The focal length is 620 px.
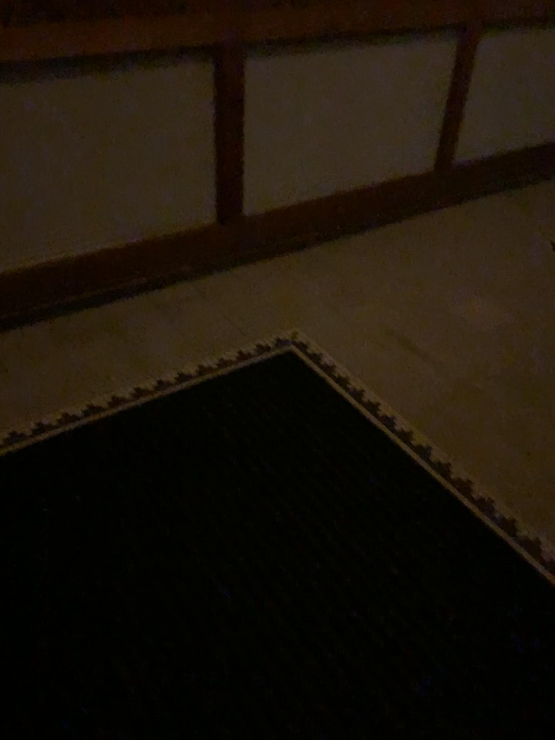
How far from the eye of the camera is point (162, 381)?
6.70 ft

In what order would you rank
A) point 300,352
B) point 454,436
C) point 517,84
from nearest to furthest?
point 454,436 < point 300,352 < point 517,84

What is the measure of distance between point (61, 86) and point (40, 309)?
0.79 meters

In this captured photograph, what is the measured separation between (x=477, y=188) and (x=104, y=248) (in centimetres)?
212

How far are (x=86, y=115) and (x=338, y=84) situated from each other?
1096 mm

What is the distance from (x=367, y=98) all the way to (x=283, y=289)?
0.96 meters

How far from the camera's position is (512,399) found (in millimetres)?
2059

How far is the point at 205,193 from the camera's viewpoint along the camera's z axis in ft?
8.18

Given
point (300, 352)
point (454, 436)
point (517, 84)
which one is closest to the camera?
point (454, 436)

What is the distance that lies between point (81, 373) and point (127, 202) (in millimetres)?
694

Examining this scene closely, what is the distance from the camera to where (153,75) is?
212 centimetres

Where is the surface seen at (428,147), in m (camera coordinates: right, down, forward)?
(0.76, -1.08, 3.09)

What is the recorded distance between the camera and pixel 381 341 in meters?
2.28

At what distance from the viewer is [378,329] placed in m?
2.34

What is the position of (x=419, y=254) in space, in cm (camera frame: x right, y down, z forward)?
(66, -50, 286)

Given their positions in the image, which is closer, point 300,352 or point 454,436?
point 454,436

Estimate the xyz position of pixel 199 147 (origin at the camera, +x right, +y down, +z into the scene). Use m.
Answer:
(-0.30, -0.83, 2.37)

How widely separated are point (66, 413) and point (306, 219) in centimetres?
150

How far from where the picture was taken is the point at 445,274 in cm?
272

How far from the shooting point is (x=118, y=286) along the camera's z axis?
96.6 inches

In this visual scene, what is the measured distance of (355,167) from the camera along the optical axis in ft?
9.54
